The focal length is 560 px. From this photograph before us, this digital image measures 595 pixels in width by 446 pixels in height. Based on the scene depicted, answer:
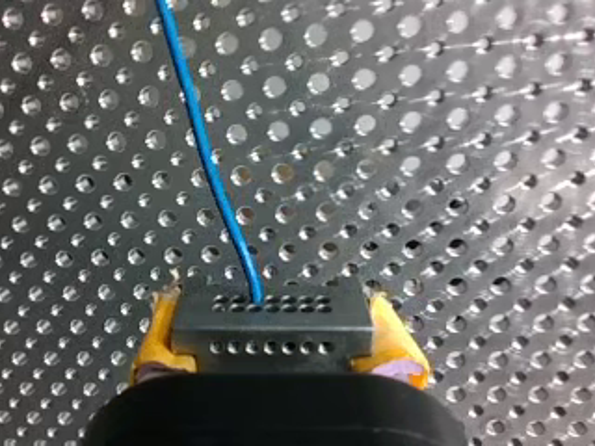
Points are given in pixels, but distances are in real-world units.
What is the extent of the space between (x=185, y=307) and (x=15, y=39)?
0.207 meters

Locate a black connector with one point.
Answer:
(272,322)

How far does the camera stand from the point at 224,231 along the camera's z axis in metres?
0.280

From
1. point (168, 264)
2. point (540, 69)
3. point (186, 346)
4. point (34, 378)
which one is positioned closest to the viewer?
point (186, 346)

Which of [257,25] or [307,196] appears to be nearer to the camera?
[257,25]

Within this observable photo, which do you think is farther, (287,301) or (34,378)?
(34,378)

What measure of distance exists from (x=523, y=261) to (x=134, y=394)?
23.0cm

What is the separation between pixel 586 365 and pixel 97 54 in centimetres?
28.0

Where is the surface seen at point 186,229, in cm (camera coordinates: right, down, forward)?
(-5.6, 0.3, 28.0)

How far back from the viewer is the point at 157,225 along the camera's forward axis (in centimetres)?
28.1

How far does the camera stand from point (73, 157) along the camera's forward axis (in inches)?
10.78

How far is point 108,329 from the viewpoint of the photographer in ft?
0.991

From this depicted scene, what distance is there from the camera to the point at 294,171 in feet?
0.877

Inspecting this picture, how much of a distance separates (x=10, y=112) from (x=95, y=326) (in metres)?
0.119

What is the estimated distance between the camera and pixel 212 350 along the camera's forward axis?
11.3cm

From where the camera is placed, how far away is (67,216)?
0.930ft

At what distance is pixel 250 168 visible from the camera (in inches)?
10.56

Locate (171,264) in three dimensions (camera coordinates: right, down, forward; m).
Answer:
(-0.065, 0.022, 0.286)

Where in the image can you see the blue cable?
(205, 157)
